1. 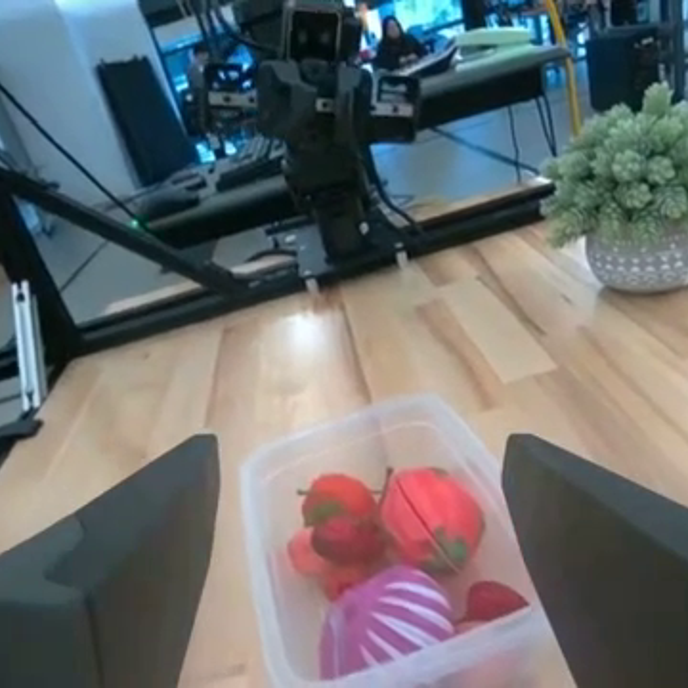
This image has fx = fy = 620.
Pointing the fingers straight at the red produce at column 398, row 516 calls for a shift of 3 centimetres right and 12 centimetres down.
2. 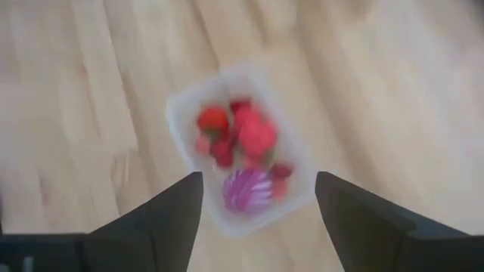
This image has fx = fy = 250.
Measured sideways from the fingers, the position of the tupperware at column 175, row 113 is 9 centimetres left.
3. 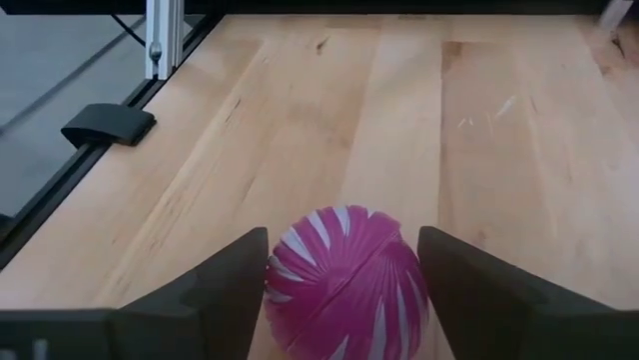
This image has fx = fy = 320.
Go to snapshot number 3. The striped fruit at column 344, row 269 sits 2 centimetres from the gripper's fingertips.
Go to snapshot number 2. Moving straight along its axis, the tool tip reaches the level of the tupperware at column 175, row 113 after 18 centimetres.
